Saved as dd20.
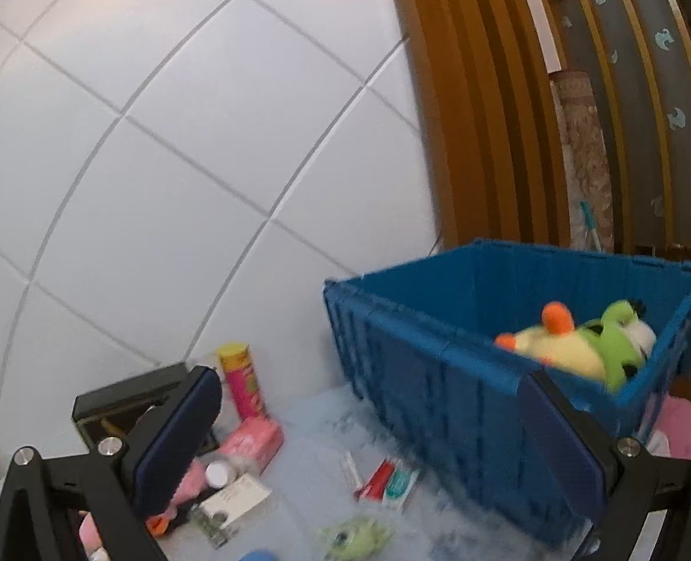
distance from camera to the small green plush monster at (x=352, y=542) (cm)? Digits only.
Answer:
37.7
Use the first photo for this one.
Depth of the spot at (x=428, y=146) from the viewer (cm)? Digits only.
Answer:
90.7
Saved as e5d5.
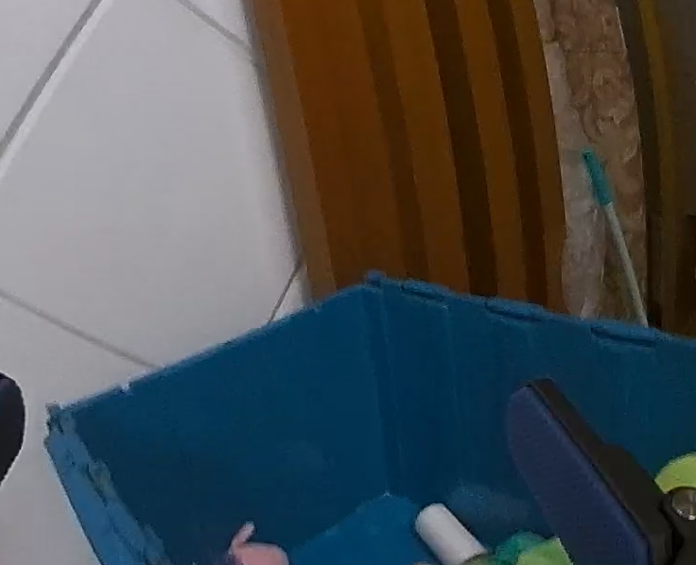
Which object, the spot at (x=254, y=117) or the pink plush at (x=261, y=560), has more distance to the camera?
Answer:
spot at (x=254, y=117)
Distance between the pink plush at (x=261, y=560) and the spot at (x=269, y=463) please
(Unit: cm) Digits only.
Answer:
11.5
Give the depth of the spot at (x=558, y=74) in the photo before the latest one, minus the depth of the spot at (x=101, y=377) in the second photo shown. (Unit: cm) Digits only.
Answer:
30.2
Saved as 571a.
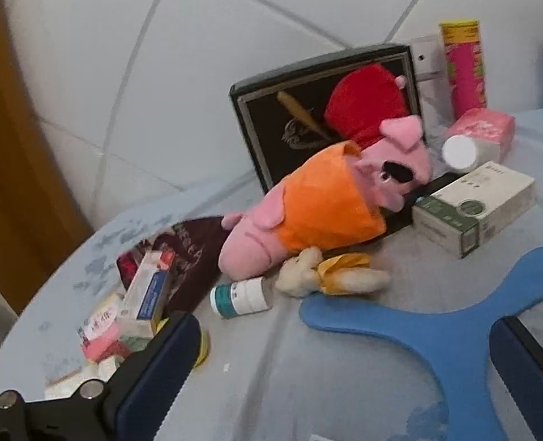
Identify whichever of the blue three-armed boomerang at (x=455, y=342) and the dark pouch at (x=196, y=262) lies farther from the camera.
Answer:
dark pouch
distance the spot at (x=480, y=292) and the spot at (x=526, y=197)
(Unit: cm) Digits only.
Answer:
14.7
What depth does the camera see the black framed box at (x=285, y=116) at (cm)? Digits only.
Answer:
48.3
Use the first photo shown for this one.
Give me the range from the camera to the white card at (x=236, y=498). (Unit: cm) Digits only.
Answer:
48.8
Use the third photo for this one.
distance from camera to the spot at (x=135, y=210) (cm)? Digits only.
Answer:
74.0
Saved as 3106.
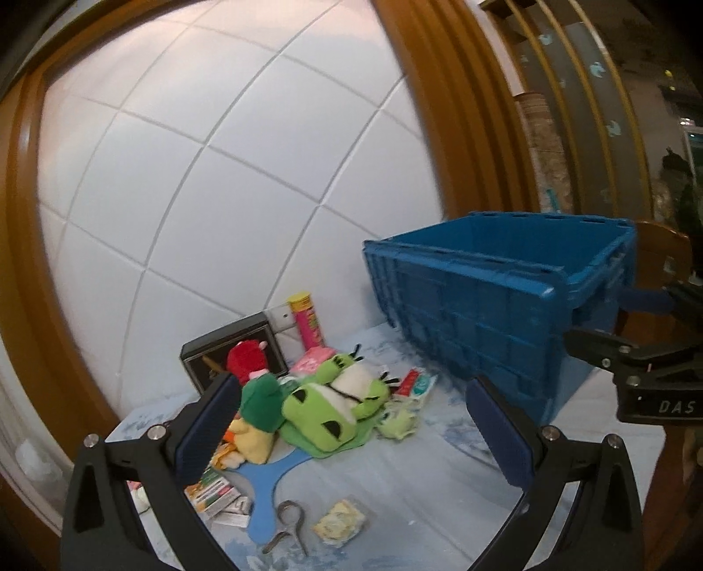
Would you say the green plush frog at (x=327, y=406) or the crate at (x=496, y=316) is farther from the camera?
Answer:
green plush frog
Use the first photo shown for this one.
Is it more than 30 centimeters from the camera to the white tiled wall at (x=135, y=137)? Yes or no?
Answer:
Yes
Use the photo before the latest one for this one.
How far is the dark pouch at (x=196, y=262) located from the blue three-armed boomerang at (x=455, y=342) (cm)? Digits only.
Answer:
28.7
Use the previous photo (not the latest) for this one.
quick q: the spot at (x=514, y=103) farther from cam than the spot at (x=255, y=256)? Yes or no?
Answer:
Yes
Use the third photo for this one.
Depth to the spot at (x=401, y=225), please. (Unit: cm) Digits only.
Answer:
38.0
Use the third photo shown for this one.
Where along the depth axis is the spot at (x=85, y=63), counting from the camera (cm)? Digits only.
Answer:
60.7
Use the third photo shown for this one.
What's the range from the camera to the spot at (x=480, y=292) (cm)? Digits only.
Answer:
26.5
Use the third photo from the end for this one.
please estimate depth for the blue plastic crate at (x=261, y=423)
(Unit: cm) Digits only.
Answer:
62.3
